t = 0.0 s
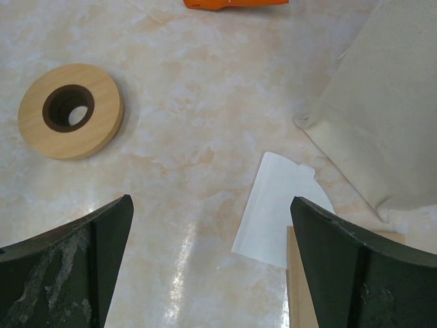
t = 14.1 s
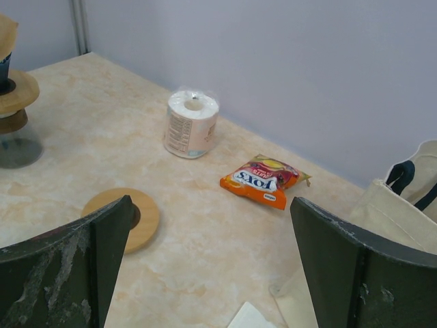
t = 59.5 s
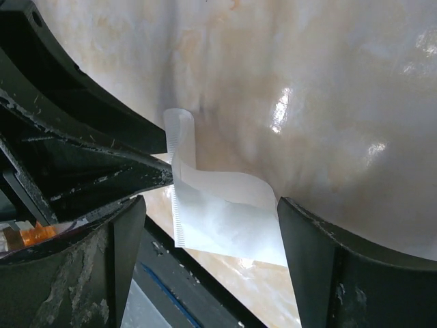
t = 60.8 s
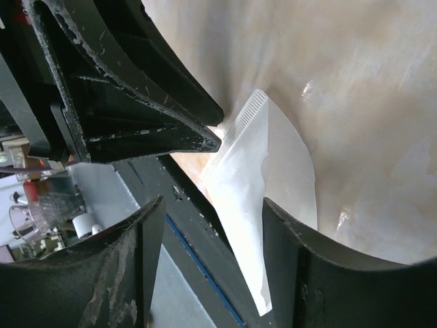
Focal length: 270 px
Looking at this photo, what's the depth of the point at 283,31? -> 13.2 cm or so.
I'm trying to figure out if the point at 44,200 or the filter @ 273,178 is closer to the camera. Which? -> The closer one is the filter @ 273,178.
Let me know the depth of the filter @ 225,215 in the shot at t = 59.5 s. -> Around 17.5 cm.
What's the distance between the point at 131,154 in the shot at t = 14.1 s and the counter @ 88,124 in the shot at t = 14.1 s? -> Estimated: 13.7 cm.
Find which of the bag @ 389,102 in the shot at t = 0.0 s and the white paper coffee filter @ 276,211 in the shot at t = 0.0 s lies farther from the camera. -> The white paper coffee filter lies farther out.
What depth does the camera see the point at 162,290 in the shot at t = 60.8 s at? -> Close to 41.1 cm.
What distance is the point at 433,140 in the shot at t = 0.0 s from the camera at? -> 18.8 cm, roughly.
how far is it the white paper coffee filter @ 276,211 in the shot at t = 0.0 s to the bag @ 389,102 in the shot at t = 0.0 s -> roughly 14.6 cm
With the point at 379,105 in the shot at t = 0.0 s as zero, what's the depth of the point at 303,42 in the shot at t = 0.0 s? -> 12.4 cm, approximately.
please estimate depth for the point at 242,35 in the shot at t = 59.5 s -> 13.7 cm or so.
